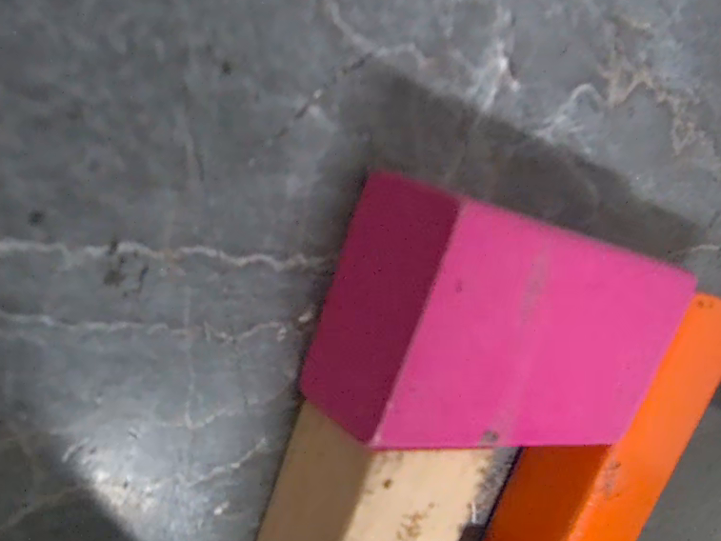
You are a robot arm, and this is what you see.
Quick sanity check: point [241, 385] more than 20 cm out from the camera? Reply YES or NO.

NO

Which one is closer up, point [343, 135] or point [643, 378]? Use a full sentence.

Looking at point [343, 135] and point [643, 378], the camera sits closer to point [343, 135].

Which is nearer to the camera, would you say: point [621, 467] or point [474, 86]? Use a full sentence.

Point [621, 467] and point [474, 86] differ in depth, and the closer of them is point [474, 86].

